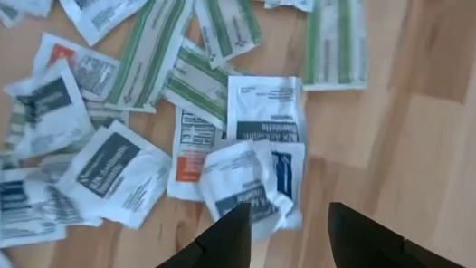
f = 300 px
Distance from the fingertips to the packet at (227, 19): 5.3 inches.
